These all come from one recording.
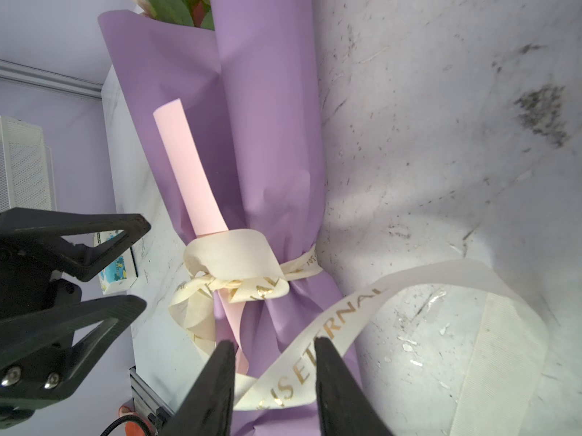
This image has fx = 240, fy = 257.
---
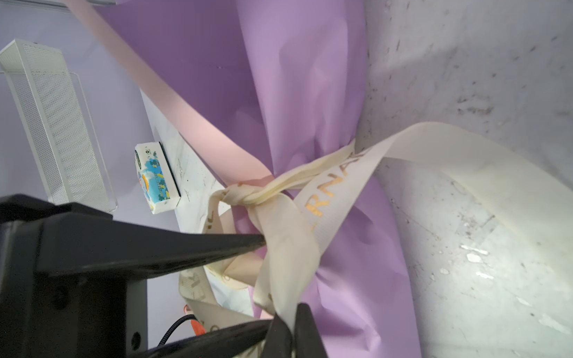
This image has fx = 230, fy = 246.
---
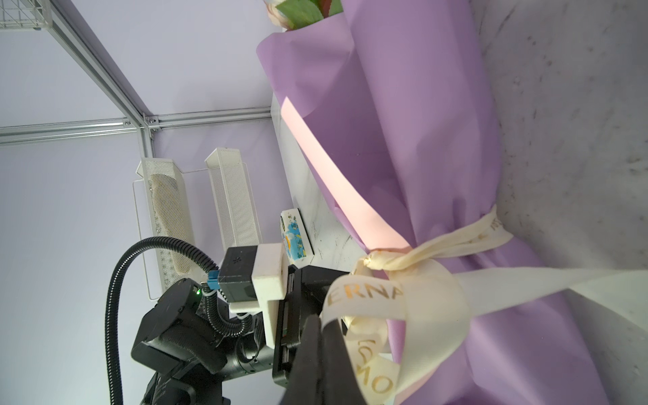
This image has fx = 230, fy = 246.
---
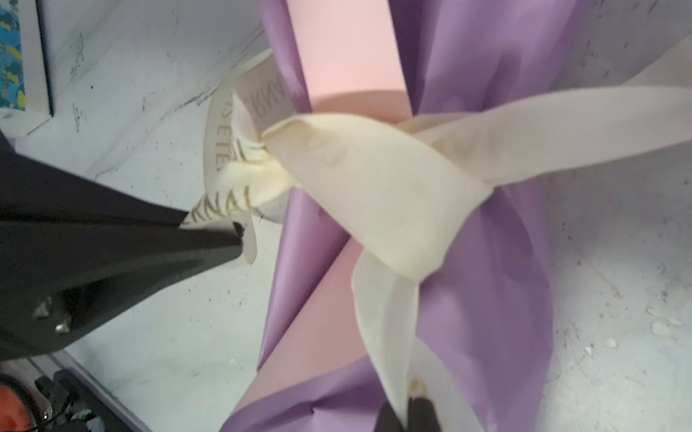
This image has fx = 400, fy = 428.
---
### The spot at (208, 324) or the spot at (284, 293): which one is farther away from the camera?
the spot at (208, 324)

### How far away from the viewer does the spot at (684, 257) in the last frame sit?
127 mm

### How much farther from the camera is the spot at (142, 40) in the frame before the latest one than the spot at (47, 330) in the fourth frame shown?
306 mm

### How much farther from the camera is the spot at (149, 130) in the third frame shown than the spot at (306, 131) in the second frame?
570 mm

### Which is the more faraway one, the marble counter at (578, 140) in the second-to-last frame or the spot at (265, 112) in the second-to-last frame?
the spot at (265, 112) in the second-to-last frame

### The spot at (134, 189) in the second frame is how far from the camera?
637 mm

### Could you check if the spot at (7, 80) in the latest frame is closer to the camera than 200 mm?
no

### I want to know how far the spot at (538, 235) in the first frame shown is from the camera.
127 mm

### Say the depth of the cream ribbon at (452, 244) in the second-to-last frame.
118 mm

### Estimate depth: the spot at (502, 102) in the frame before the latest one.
136 mm

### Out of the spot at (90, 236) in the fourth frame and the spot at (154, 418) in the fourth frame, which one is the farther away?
the spot at (154, 418) in the fourth frame

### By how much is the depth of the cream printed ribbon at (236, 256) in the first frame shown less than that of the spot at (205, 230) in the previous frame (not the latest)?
549 mm

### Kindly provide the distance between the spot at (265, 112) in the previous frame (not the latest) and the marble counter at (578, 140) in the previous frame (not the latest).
798 mm

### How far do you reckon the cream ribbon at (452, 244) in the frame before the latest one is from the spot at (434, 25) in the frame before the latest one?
103 mm

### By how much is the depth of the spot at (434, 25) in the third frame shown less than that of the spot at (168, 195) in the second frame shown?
423 mm

